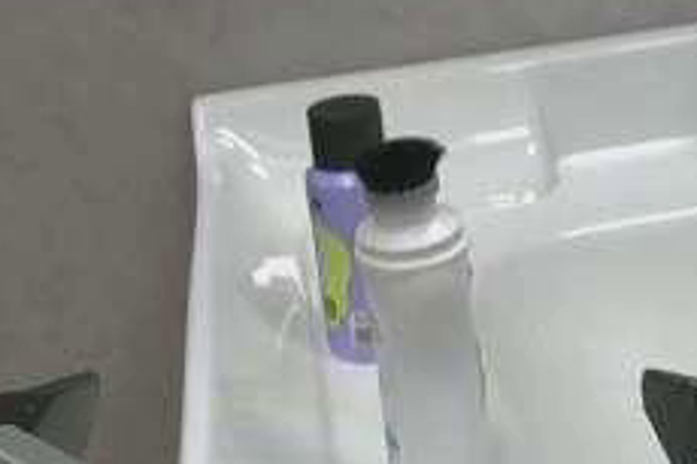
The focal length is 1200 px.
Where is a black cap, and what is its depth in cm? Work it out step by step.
Position in the image: (404, 165)
Opposite edges: (359, 165), (437, 165)
Size in pixels = 437 − 359 = 78 px
Actual size ≈ 2.7 cm
Depth = focal length × actual size ÷ size in pixels = 1200 × 2.7 ÷ 78 = 41.5 cm
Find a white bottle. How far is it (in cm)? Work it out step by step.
Position in the image: (410, 244)
Opposite edges: (378, 325), (471, 312)
Size in pixels = √((471 − 378)² + (325 − 312)²) = 94 px
Actual size ≈ 3.3 cm
Depth = focal length × actual size ÷ size in pixels = 1200 × 3.3 ÷ 94 = 42.1 cm
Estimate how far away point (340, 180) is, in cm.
53.2
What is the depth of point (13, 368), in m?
0.811
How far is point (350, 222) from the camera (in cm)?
53.4
